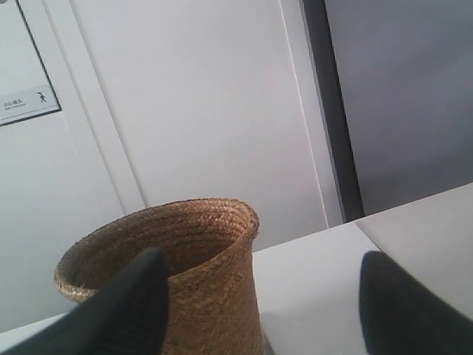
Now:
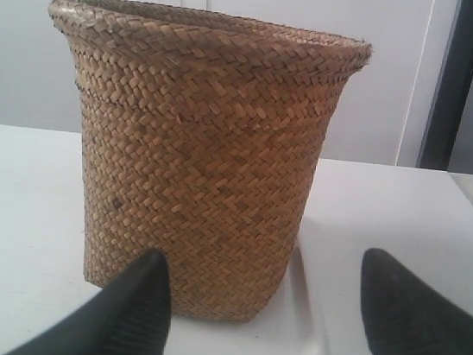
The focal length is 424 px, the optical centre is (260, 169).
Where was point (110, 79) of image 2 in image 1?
hidden
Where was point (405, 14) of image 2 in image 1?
[279, 102]
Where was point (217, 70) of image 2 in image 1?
[176, 294]
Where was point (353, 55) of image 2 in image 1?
[248, 239]
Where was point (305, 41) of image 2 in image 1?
[216, 209]
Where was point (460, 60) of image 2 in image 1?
[332, 120]
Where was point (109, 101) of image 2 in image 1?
hidden
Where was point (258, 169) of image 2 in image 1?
[221, 329]
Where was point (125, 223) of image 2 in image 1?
out of view
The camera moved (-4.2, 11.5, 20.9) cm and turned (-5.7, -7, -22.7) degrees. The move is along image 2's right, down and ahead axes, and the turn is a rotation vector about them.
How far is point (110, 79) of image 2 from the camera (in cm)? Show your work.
Same point in image 1: hidden, so can't triangulate
Depth by eye ≈ 28.8 cm
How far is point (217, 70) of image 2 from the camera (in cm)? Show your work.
Same point in image 1: (176, 294)
Lens distortion: small
With the camera's turn undone = (176, 294) rotated by (5.7, 7, 22.7) degrees = (197, 218)
Disparity in y = 218 − 70 = 148 px
Pixels from centre = 218 − 169 = 49 px
Depth = (focal length × move down − pixels from centre × move ahead) ÷ disparity = (424 × 11.5 − 49 × 20.9) ÷ 148 = (4876 − 1024.1) ÷ 148 = 3851.9 ÷ 148 = 26.0 cm
